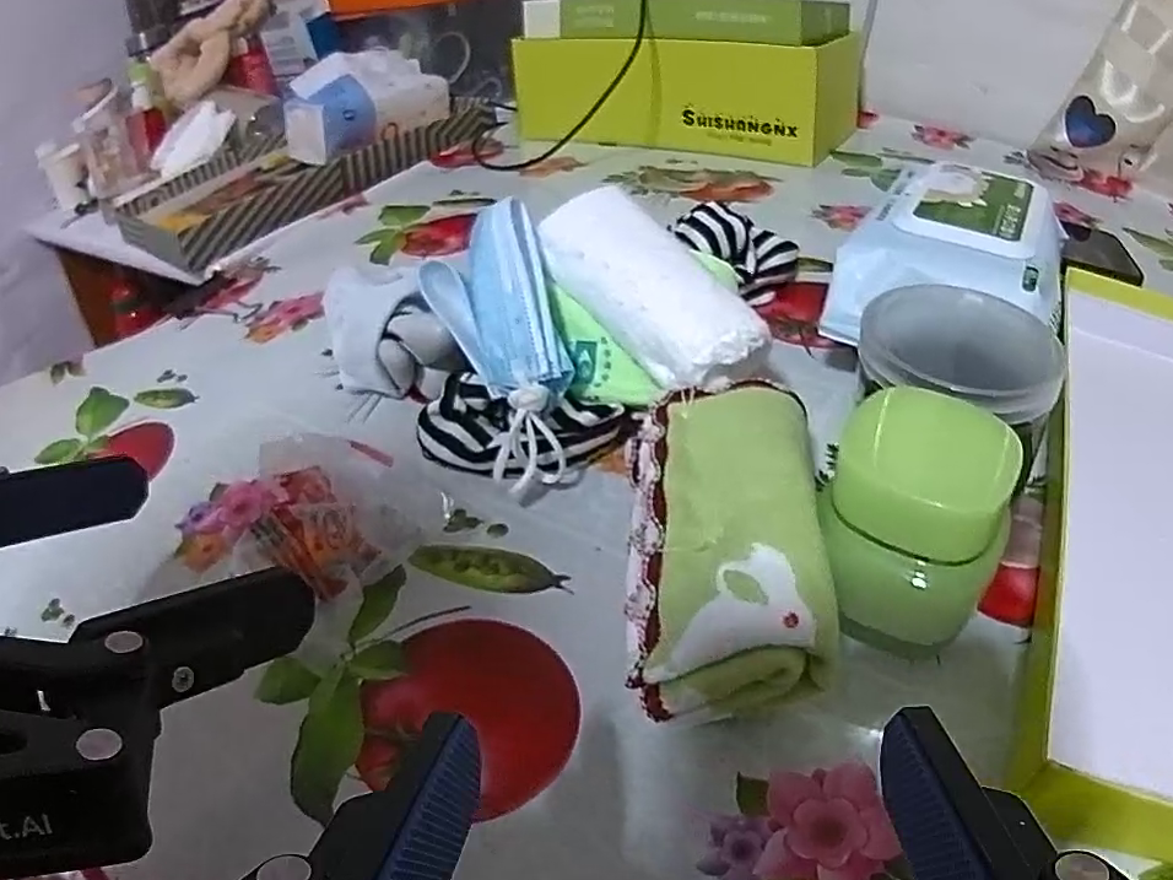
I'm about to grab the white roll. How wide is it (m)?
0.043 meters.
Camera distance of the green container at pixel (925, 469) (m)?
0.183 meters.
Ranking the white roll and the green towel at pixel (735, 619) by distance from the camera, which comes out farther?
The white roll.
